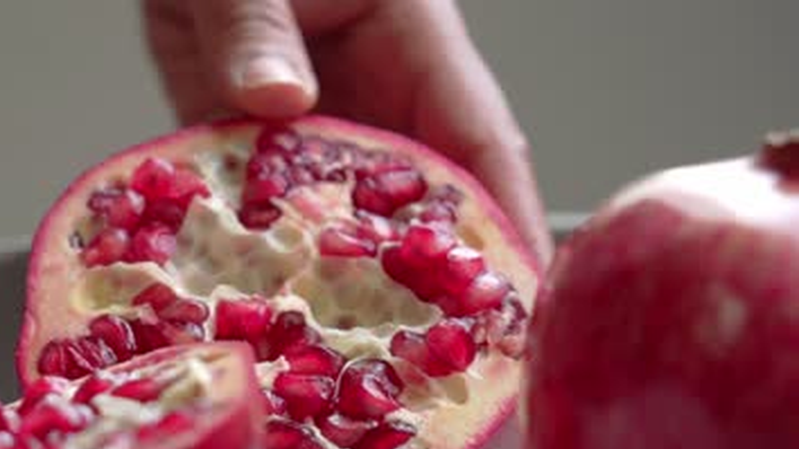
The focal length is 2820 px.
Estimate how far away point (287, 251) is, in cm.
47.0
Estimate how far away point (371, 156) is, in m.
0.487
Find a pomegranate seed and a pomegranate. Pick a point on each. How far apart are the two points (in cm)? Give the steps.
Pomegranate seed: at (389, 190), depth ≈ 47.9 cm
Pomegranate: at (299, 289), depth ≈ 46.6 cm
Offset across the image ≈ 2.3 cm
Depth offset = 47.9 - 46.6 = 1.3 cm
Distance = √(offset across the image² + depth offset²) = √(2.3² + 1.3²) = 2.6 cm
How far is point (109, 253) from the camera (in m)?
0.471
